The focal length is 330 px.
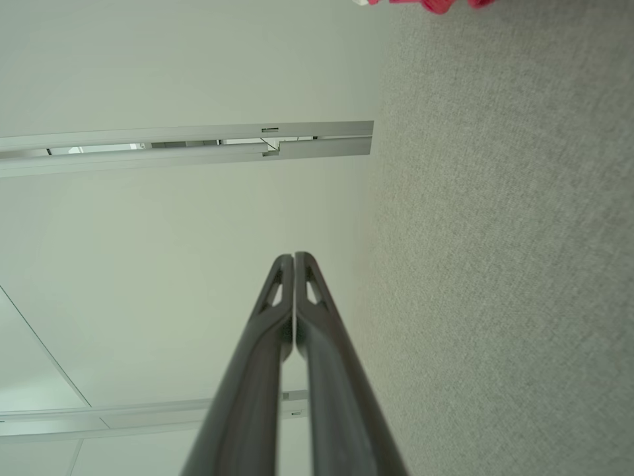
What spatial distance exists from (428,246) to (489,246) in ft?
0.213

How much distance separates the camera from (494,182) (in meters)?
0.188

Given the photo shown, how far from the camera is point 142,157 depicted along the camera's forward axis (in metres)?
0.656

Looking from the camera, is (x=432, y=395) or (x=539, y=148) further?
(x=432, y=395)

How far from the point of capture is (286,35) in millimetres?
589

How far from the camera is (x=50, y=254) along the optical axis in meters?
0.727

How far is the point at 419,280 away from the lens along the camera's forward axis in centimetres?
27.7

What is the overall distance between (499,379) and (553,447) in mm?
38

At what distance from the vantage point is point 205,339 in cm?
99.7

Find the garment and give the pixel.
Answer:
(428,3)

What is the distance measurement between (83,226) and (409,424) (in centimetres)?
77.4

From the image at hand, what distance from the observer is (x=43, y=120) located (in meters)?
0.589

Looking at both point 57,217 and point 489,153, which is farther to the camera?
point 57,217

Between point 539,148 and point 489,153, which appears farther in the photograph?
point 489,153

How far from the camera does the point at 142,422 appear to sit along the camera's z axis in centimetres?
116.0

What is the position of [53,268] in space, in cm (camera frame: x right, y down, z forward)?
(-66.7, 7.7, 75.0)

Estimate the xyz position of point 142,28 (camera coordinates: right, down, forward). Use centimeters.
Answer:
(-31.0, -37.4, 54.0)

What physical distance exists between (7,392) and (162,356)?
0.585 m
